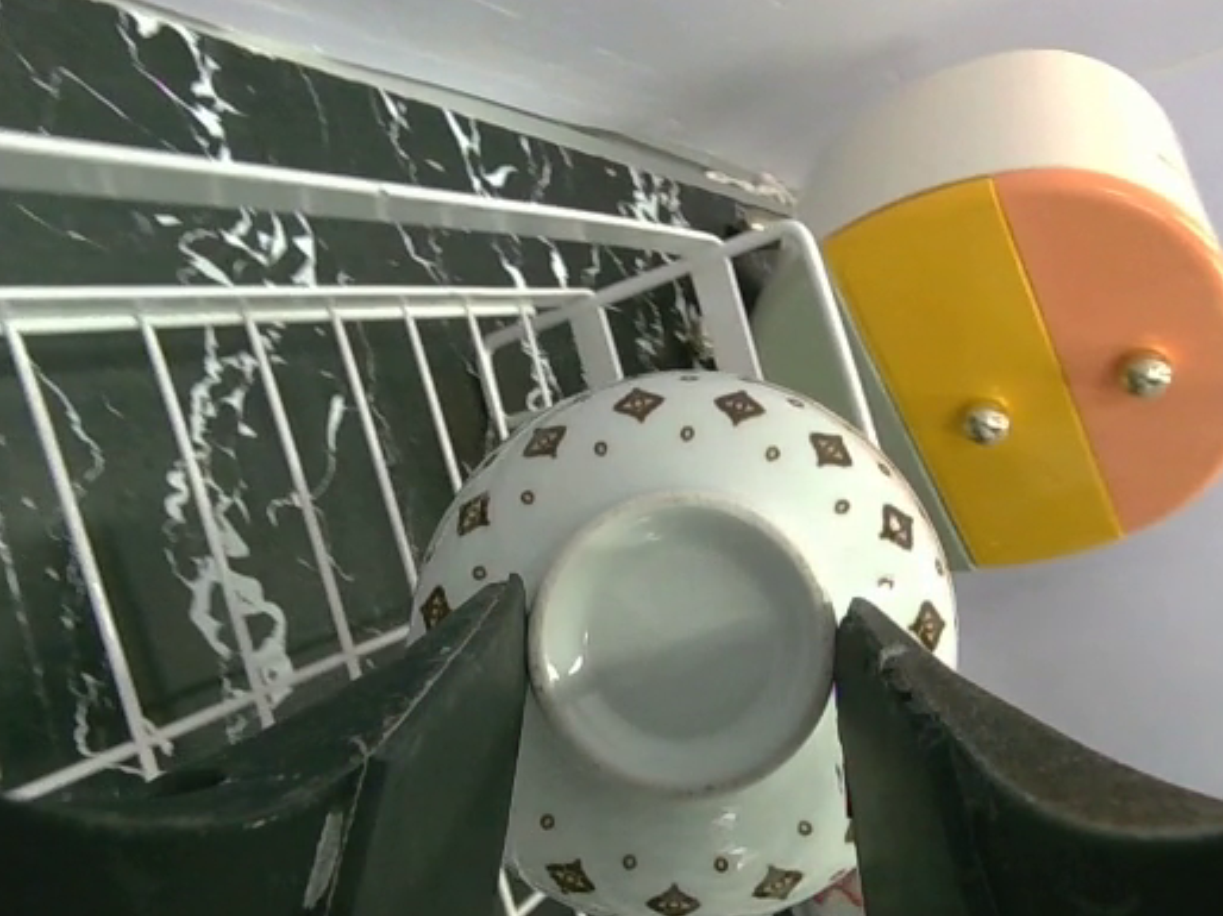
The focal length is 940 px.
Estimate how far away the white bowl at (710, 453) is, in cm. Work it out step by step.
Actual size ≈ 9.9 cm
Edge pixels: (591, 391), (807, 899)
Size in pixels = √((807 - 591)² + (899 - 391)²) = 552 px
Depth = focal length × actual size / size in pixels = 940 × 9.9 / 552 = 16.9 cm
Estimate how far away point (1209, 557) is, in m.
0.673
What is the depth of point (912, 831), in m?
0.096
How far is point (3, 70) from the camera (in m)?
0.231
